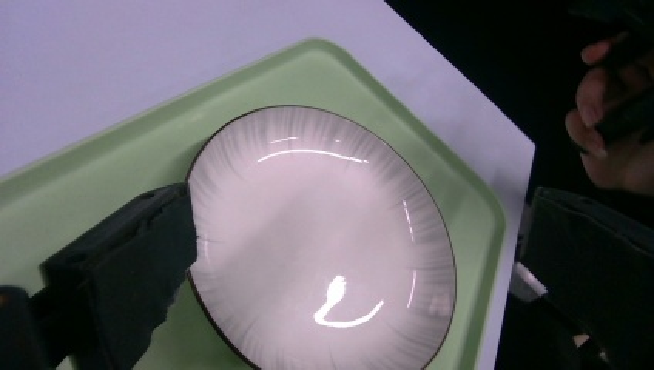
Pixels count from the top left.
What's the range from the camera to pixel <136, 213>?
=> The camera is 0.065 m from pixel <136, 213>.
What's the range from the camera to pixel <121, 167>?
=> The camera is 0.188 m from pixel <121, 167>.
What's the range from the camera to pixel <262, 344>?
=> The camera is 0.168 m from pixel <262, 344>.
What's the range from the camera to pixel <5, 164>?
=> The camera is 0.165 m from pixel <5, 164>.
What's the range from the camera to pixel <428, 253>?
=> The camera is 0.240 m from pixel <428, 253>.
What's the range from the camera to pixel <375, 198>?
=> The camera is 0.261 m from pixel <375, 198>.
